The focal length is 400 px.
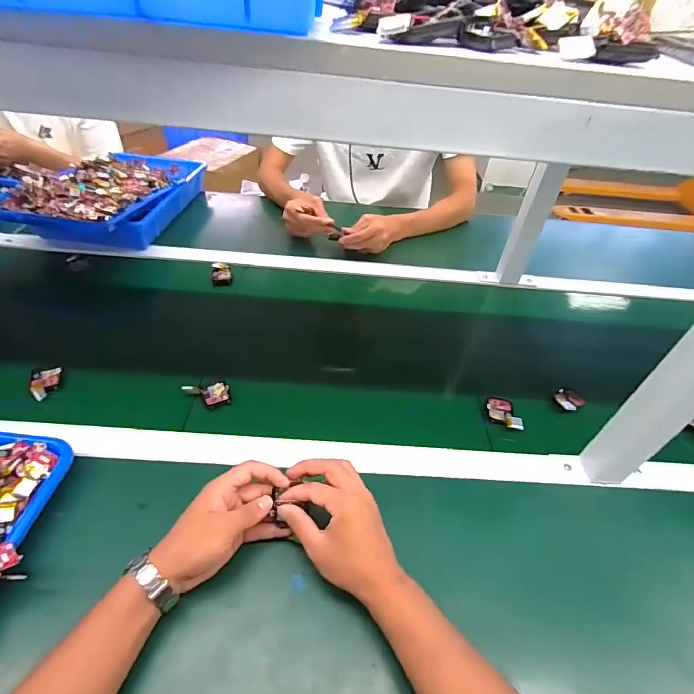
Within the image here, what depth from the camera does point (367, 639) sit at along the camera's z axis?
1.229 feet

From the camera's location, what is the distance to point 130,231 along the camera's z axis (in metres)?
0.744

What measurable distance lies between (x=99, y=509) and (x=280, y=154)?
87.1cm

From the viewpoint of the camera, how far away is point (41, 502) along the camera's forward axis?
0.409 metres

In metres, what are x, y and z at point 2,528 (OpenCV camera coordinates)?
(-0.332, 0.175, 0.390)

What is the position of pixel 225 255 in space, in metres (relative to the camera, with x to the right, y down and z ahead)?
(-0.229, -0.173, 0.763)

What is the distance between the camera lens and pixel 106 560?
45.4 centimetres

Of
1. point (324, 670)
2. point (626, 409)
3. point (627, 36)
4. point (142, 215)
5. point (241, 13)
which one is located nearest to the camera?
point (241, 13)

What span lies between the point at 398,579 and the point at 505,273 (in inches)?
24.58

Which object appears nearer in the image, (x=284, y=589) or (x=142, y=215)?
(x=284, y=589)

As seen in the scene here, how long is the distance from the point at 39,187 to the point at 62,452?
0.571 metres

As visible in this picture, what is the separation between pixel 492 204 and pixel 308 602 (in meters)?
2.660

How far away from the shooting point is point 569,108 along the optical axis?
0.863ft

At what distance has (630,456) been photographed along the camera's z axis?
457mm

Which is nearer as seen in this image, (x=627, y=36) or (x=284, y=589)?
(x=627, y=36)

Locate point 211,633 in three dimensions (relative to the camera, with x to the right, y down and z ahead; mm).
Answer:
(-121, 255, 360)

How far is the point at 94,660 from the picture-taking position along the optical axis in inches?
12.04

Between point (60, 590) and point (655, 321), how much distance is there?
94.3 cm

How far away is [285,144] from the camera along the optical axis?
1.000m

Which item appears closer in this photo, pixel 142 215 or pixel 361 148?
pixel 142 215

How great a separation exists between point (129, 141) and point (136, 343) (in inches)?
69.51

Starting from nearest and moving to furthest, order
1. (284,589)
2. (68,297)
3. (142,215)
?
(284,589) → (142,215) → (68,297)

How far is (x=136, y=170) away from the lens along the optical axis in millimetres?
818
